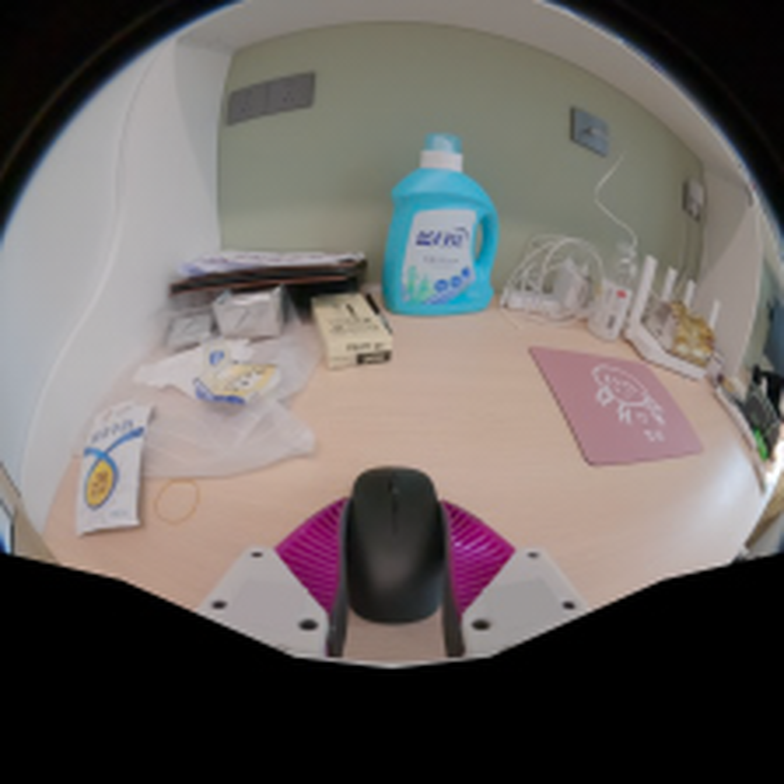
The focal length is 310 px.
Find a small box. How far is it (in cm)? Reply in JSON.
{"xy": [348, 330], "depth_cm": 33.5}
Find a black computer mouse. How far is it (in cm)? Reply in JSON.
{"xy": [393, 544], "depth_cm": 11.8}
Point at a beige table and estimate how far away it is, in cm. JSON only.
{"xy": [421, 404], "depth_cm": 29.1}
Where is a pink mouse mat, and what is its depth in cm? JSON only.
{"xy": [621, 397], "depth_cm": 31.6}
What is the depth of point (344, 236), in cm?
49.5
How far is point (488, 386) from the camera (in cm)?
31.9
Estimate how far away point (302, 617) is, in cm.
6.3
